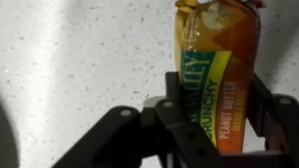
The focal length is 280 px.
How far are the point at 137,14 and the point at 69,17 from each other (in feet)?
0.159

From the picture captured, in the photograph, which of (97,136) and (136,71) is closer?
(97,136)

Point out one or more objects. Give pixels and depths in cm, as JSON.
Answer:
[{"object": "crunchy peanut butter granola bar", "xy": [214, 77], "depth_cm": 14.2}]

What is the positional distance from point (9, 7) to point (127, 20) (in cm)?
8.5

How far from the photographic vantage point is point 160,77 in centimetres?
21.5

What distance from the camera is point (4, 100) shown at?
0.772 ft

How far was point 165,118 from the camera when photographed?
0.380 ft

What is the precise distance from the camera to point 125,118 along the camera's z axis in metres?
0.117

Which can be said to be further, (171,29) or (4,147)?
(4,147)

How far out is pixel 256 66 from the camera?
0.669 feet

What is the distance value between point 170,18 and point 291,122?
11.6cm

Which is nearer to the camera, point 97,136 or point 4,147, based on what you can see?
point 97,136

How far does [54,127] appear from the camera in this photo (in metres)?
0.242

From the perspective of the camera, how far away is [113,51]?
0.210 m

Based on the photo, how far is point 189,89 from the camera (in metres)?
0.147

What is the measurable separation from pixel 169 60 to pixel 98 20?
59 millimetres

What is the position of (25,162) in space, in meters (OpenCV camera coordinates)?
(-0.108, 0.068, 0.260)

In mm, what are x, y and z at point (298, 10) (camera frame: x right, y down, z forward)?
(100, -49, 185)
